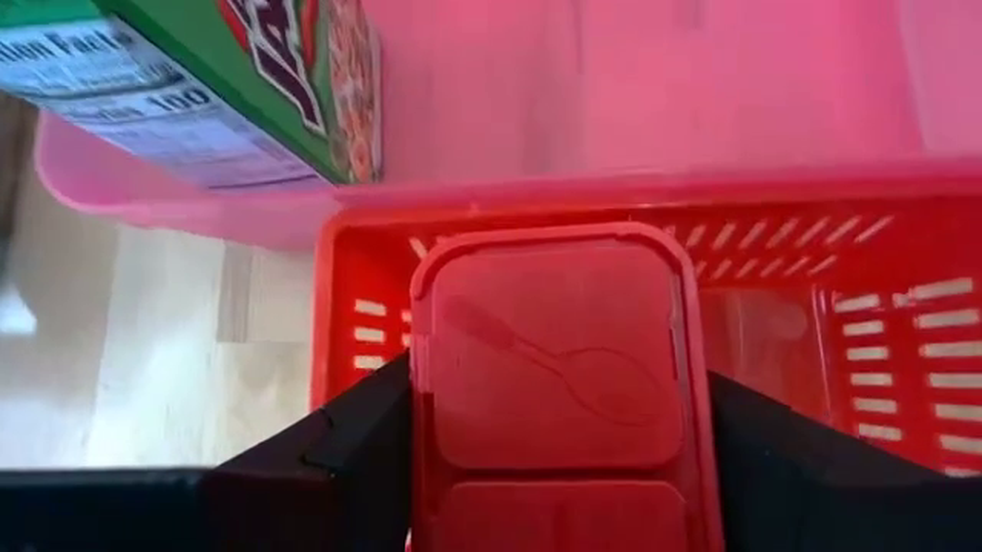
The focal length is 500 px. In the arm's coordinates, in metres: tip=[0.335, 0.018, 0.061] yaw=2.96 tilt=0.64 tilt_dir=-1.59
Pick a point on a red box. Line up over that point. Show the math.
Red box: at (554, 353)
Going straight down, the gripper lands at: (541, 367)
Offset right in the image ~ 0.003 m
Offset up in the image ~ -0.001 m
Image right, in the arm's axes = (cos(yaw), sin(yaw)) = (cos(2.96), sin(2.96)) = (-0.984, 0.181)
Image up, in the arm's axes = (-sin(yaw), cos(yaw)) = (-0.181, -0.984)
Move = offset right * image right + offset up * image up = 0.003 * (-0.984, 0.181) + (-0.001) * (-0.181, -0.984) = (-0.003, 0.002) m
New position = tip + move = (0.335, 0.018) + (-0.003, 0.002) = (0.332, 0.020) m
Distance to move = sqrt((-0.003)**2 + 0.002**2) = 0.004 m
Lined up already (within 0.02 m)? 0.004 < 0.02, so yes
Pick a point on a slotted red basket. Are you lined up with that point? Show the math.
Slotted red basket: at (860, 307)
Going straight down, the gripper lands at: (541, 367)
Offset right in the image ~ 0.088 m
Offset up in the image ~ 0.018 m
Image right, in the arm's axes = (cos(yaw), sin(yaw)) = (cos(2.96), sin(2.96)) = (-0.984, 0.181)
Image up, in the arm's axes = (-sin(yaw), cos(yaw)) = (-0.181, -0.984)
Move = offset right * image right + offset up * image up = 0.088 * (-0.984, 0.181) + 0.018 * (-0.181, -0.984) = (-0.090, -0.002) m
New position = tip + move = (0.335, 0.018) + (-0.090, -0.002) = (0.245, 0.016) m
Distance to move = sqrt((-0.090)**2 + (-0.002)**2) = 0.090 m
Lined up (within 0.02 m)? 0.090 >= 0.02, so no
